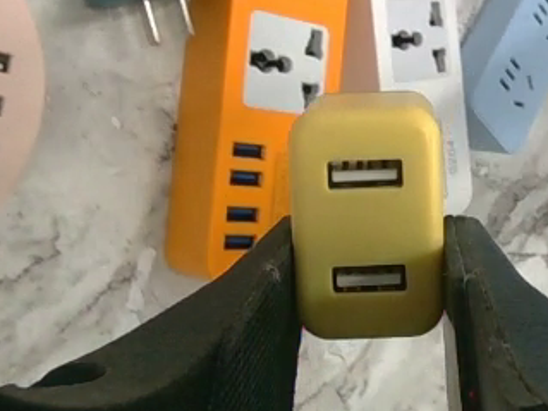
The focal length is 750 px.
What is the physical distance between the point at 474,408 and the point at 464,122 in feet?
0.758

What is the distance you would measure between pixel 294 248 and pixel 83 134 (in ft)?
0.496

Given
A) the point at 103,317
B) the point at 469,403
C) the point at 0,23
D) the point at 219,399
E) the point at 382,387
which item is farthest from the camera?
the point at 382,387

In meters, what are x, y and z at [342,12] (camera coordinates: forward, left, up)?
(0.276, -0.026, 0.072)

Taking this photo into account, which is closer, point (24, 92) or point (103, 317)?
point (24, 92)

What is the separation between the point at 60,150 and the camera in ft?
0.847

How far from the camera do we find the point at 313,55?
0.275 metres

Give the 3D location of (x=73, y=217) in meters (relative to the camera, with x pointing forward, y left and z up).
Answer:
(0.262, 0.064, -0.003)

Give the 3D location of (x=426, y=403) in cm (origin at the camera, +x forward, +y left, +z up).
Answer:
(36.3, -7.5, -9.6)

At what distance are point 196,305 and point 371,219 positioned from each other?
0.035m

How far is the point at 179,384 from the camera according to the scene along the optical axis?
0.239 ft

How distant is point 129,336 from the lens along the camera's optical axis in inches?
3.68

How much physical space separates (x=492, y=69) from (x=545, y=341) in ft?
0.883

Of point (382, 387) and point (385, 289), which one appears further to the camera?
point (382, 387)

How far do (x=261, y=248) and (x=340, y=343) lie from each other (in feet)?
0.697

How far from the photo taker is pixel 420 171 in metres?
0.121

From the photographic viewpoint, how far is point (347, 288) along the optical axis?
128mm

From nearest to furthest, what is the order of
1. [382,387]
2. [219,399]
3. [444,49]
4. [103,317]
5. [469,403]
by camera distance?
[219,399] < [469,403] < [103,317] < [444,49] < [382,387]

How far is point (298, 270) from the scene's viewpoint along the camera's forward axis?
129 millimetres

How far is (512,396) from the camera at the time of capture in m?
0.069

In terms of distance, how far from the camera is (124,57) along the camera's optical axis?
10.48 inches

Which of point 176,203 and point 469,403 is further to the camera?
point 176,203

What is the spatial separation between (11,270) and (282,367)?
151 millimetres
